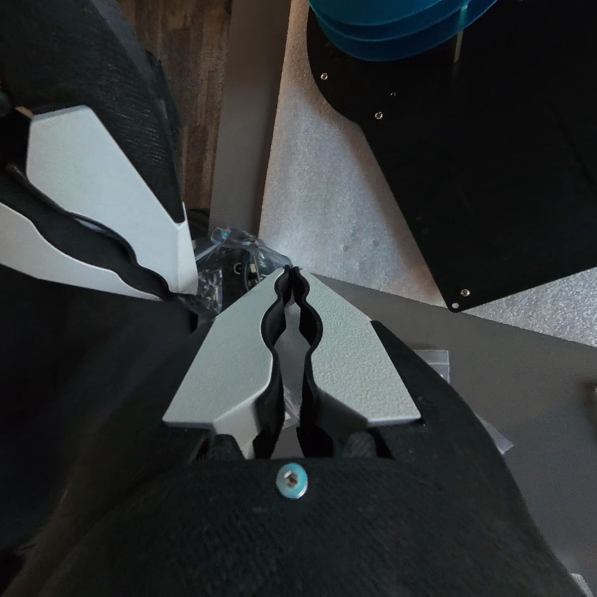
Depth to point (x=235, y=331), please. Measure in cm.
9.1
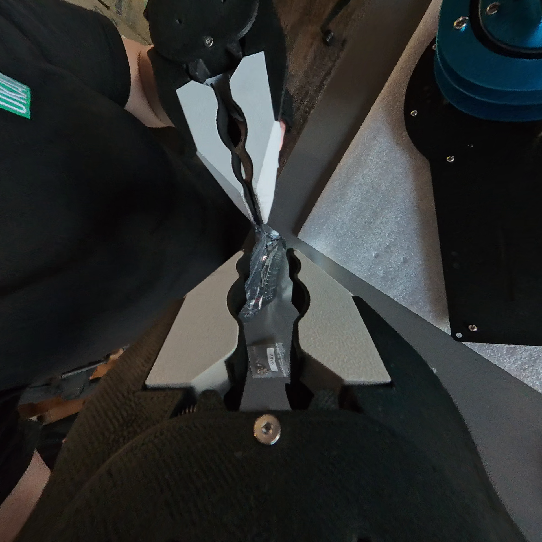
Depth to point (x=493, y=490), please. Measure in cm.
4.5
